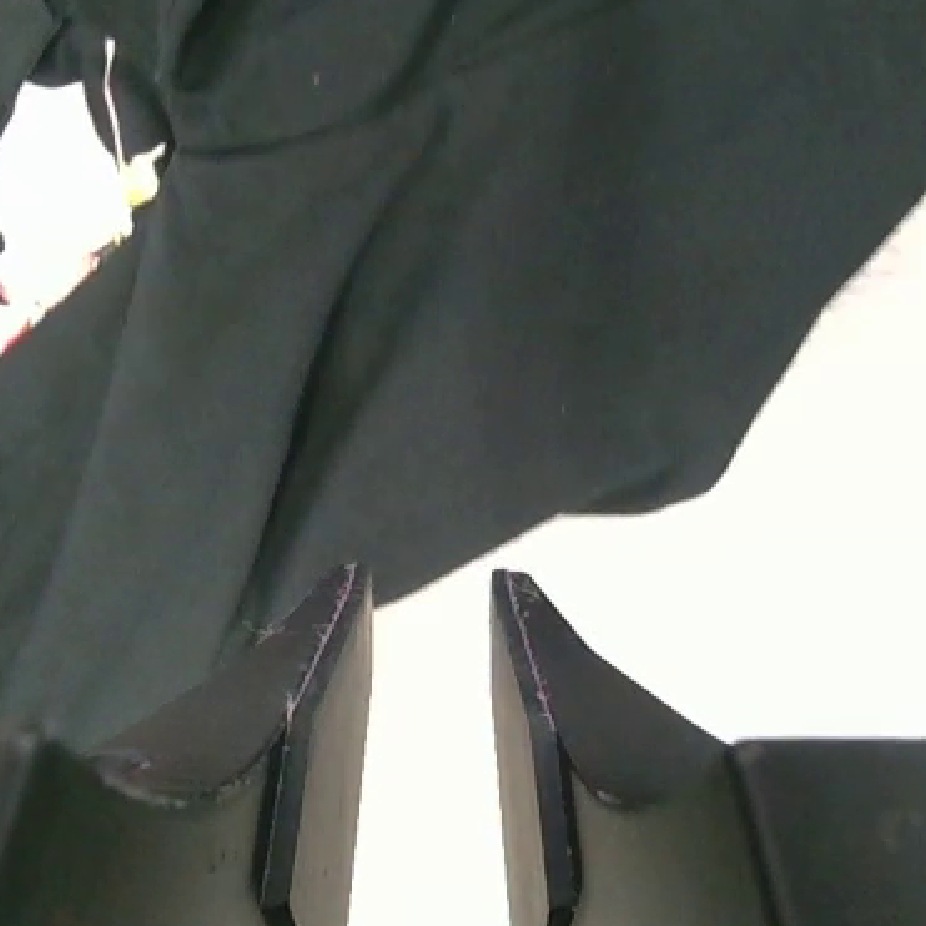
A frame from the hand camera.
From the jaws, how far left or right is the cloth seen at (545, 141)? Right: 21 millimetres
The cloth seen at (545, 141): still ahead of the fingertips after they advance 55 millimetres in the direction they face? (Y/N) Y
